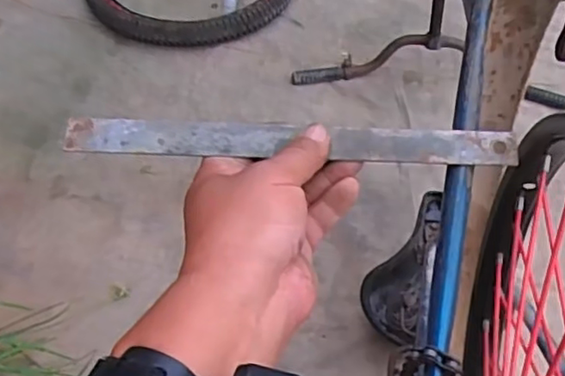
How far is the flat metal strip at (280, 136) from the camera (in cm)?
36.6
